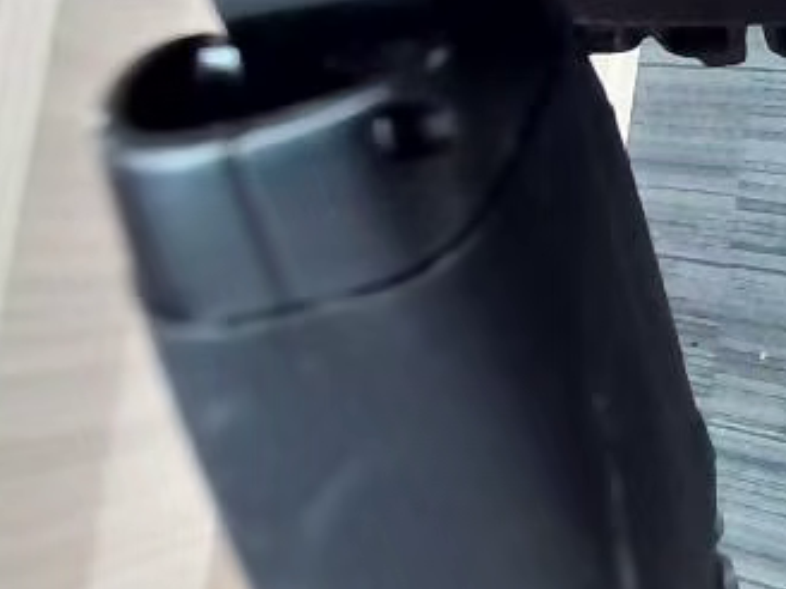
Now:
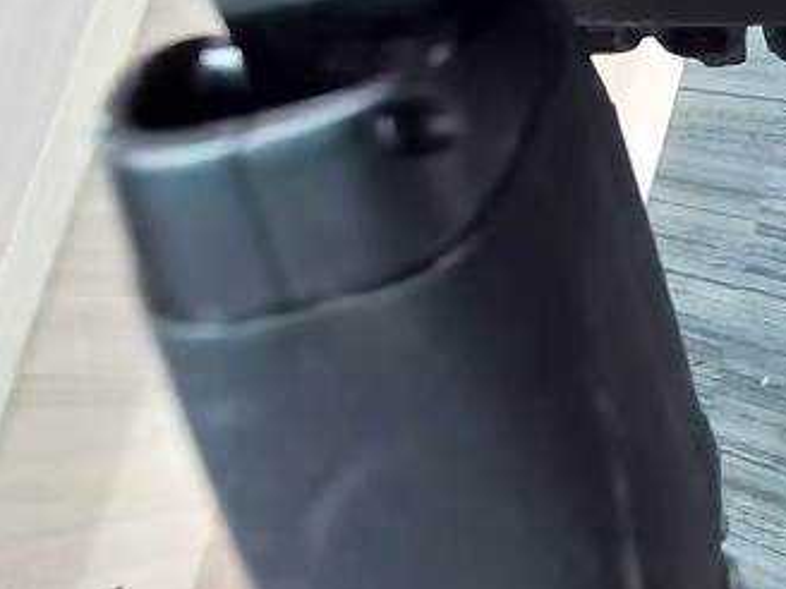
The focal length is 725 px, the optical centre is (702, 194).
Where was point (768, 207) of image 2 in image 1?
[748, 180]
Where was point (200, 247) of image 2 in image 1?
on the gripper
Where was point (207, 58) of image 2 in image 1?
on the gripper
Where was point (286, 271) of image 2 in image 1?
on the gripper
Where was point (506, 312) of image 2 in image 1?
on the gripper
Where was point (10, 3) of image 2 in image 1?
out of view
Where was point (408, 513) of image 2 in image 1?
on the gripper
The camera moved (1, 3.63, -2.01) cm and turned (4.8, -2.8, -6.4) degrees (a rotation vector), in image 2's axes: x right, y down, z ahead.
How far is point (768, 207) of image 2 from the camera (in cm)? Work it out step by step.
Match in image 1: (748, 180)
Lens distortion: small
Corrected for the turn = (748, 180) rotated by (-4.8, 2.8, 6.4) degrees = (782, 248)
Parallax in y = 248 - 207 = 41 px
Pixels from centre = 248 - 194 = 54 px
Depth = (focal length * move down - pixels from centre * move ahead) / parallax = (725 * 3.63 - 54 * (-2.01)) / 41 = (2631.75 - (-108.54)) / 41 = 2740.29 / 41 = 66.8 cm
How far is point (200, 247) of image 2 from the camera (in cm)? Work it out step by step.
Match in image 1: it moves with the camera, so can't triangulate
Estimated depth: about 3.8 cm
